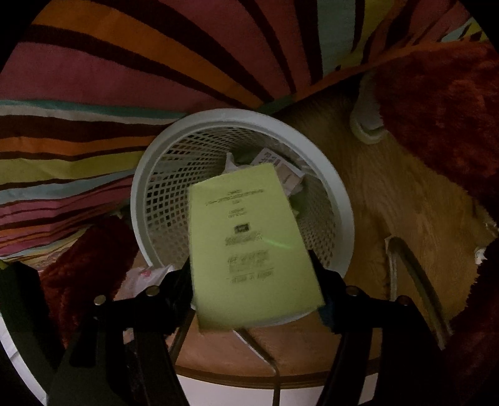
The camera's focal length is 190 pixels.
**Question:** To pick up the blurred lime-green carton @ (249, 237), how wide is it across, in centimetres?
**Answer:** I'd estimate 5.7 centimetres.

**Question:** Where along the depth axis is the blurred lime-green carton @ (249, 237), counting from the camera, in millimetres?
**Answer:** Roughly 93 millimetres from the viewpoint.

